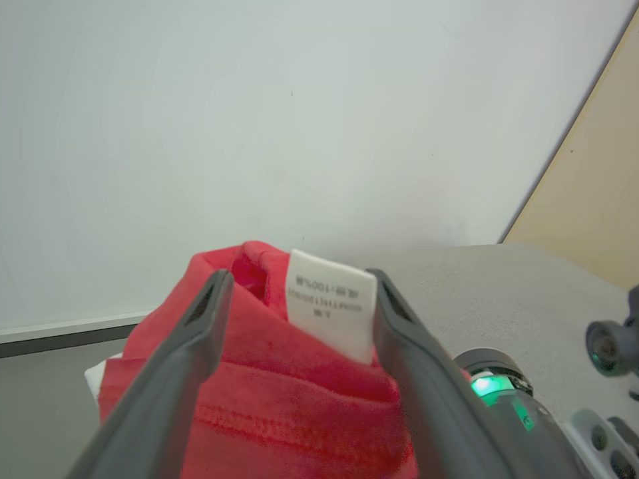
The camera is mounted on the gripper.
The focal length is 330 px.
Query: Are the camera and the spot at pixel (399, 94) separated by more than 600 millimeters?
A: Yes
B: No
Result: A
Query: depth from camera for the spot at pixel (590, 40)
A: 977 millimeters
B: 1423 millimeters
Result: A
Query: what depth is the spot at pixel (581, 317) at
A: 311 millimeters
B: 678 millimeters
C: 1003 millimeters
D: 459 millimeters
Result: B
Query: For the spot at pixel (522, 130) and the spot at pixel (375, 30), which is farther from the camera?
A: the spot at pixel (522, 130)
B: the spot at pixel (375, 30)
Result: A
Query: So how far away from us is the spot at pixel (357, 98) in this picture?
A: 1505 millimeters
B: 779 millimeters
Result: B
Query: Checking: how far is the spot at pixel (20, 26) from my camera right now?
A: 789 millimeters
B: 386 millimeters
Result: B
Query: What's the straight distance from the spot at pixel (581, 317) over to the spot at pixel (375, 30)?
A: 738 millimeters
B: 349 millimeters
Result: A
